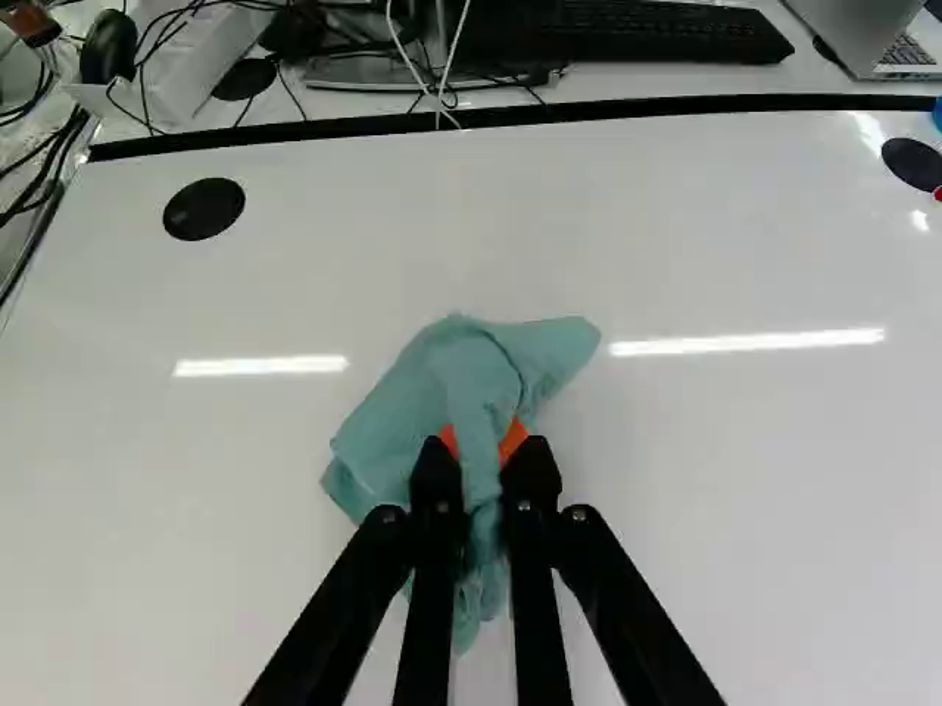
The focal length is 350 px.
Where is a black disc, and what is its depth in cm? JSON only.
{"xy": [205, 209], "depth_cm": 38.5}
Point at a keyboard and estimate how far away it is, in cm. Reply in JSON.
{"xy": [663, 27], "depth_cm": 43.6}
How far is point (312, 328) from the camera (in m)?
0.330
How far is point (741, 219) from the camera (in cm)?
36.2
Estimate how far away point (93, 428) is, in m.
0.298
